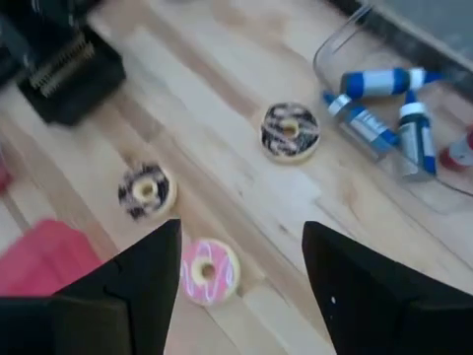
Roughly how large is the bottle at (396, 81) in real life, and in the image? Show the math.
True size ≈ 13.9 cm
Opposite edges: (341, 86), (440, 78)
Apparent size = √((440 − 341)² + (86 − 78)²) = 99 px
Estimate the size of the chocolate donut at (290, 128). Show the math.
True size ≈ 7.8 cm
Opposite edges: (260, 132), (319, 132)
Apparent size = 319 − 260 = 59 px
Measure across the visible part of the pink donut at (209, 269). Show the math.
True size ≈ 7.8 cm
Opposite edges: (210, 240), (210, 305)
Apparent size = 305 − 240 = 65 px
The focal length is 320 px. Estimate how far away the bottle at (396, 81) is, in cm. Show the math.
Distance from the camera = focal length × true size ÷ apparent size = 320 × 13.9 ÷ 99 = 44.9 cm
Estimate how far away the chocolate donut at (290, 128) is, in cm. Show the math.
Distance from the camera = focal length × true size ÷ apparent size = 320 × 7.8 ÷ 59 = 42.3 cm
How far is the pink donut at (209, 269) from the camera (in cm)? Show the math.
Distance from the camera = focal length × true size ÷ apparent size = 320 × 7.8 ÷ 65 = 38.4 cm
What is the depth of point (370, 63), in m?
0.465
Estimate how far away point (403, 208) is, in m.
0.405
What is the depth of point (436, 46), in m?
0.436
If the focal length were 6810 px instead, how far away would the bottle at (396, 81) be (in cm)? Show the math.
Distance from the camera = focal length × true size ÷ apparent size = 6810 × 13.9 ÷ 99 = 956.2 cm
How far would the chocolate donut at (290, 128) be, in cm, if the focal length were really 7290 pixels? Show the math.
Distance from the camera = focal length × true size ÷ apparent size = 7290 × 7.8 ÷ 59 = 963.8 cm
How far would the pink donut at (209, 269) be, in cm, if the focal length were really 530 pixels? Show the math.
Distance from the camera = focal length × true size ÷ apparent size = 530 × 7.8 ÷ 65 = 63.6 cm
